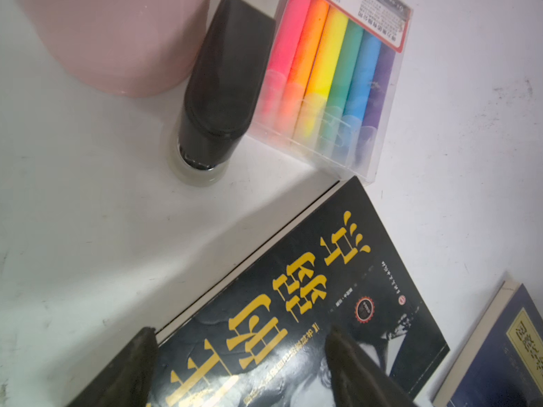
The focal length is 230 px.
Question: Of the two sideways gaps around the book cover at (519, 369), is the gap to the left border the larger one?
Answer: yes

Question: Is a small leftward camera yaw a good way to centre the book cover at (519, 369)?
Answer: no

